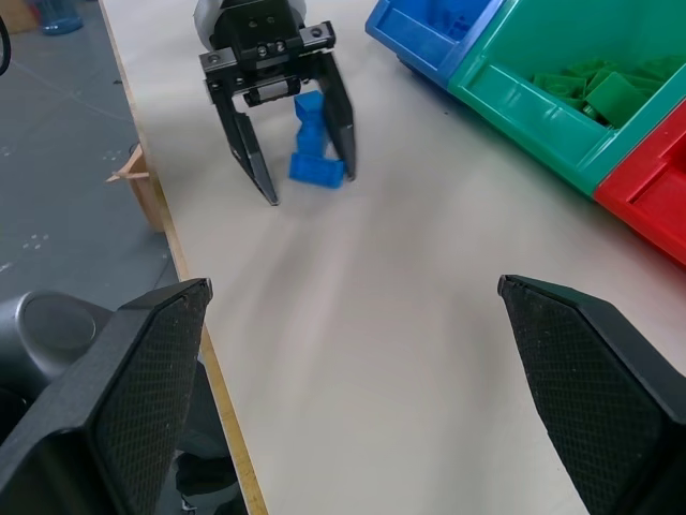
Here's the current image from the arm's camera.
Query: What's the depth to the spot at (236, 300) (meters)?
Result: 0.198m
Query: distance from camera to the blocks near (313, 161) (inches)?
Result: 9.7in
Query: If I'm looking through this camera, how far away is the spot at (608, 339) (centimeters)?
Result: 6.7cm
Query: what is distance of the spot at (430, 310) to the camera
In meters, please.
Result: 0.187m
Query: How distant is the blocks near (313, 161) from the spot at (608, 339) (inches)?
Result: 7.8in
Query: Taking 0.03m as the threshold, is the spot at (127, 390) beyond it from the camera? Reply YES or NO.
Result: YES
